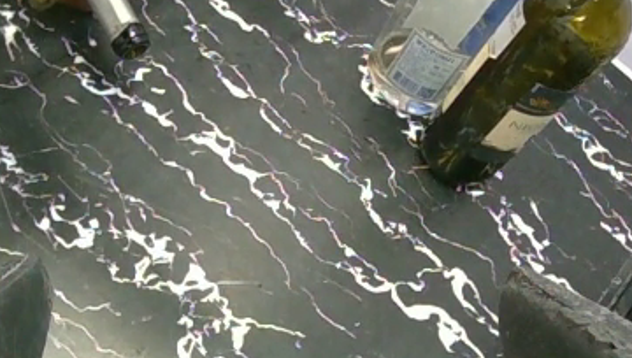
* **distance camera to point (x=599, y=125):** 74.8 centimeters
* **estimated depth of point (x=48, y=51):** 59.7 centimeters
* **estimated 3D distance, point (x=599, y=125) to point (x=174, y=199):** 42.6 centimeters
* **distance between point (x=236, y=9) and point (x=48, y=51):** 17.1 centimeters
* **3D distance between point (x=380, y=48) and point (x=174, y=86):** 18.4 centimeters
* **point (x=174, y=86) camera depth:** 61.8 centimeters
* **point (x=380, y=48) z distance from camera:** 67.1 centimeters
